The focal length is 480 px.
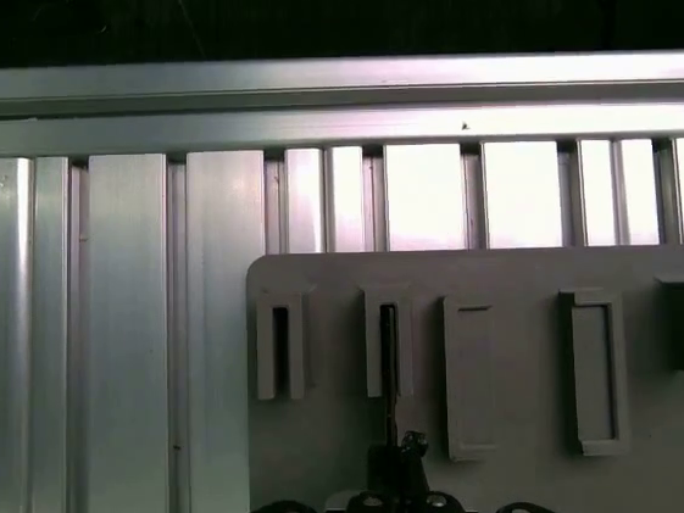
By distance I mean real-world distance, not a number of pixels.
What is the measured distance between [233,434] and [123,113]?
0.440ft

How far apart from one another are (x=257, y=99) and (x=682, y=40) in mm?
1185

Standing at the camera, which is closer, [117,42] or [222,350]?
[222,350]

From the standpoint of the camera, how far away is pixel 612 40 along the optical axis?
1007 millimetres

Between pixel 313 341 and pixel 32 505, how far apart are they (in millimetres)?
126

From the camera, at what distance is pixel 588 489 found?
176 millimetres

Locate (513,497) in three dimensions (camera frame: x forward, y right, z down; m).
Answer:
(0.177, 0.064, 0.090)

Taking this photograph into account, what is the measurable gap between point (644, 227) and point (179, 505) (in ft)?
0.70

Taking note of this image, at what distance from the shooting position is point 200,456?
186 millimetres

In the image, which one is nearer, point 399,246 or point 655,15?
point 399,246

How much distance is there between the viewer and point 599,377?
170mm

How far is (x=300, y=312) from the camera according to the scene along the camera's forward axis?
6.66 inches

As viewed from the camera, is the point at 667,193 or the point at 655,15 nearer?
the point at 667,193

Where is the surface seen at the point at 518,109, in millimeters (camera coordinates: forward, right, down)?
(193, 72, -60)

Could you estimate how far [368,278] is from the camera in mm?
183

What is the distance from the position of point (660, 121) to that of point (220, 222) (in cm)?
18.3

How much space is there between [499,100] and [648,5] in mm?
1125

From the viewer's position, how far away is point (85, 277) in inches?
7.57

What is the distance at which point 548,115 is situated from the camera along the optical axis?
0.19 m

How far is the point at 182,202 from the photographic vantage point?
0.19 metres

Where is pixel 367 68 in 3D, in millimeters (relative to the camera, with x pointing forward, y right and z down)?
(193, 10, -75)
